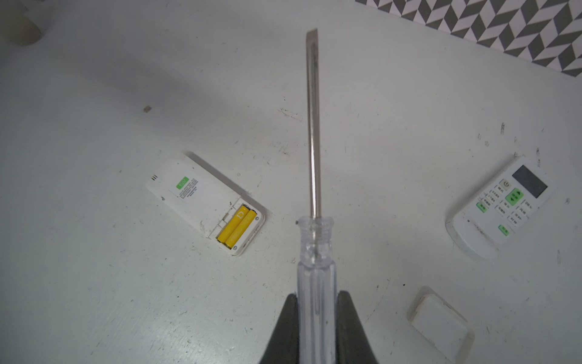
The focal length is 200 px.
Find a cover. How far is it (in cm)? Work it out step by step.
Position in the image: (437, 318)
Endpoints: (431, 342), (458, 314)
Size in the image = sqrt((458 - 431)^2 + (342 - 314)^2) = 39 px
Physical size: about 4.0 cm
Distance = focal length * physical size / size in the image = 200 * 4.0 / 39 = 20.5 cm
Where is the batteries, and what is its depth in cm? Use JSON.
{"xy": [237, 226], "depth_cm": 22.4}
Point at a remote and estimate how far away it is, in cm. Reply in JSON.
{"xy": [194, 191], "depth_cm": 24.4}
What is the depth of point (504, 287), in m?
0.22
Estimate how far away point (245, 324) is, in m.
0.20
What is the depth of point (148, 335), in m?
0.19
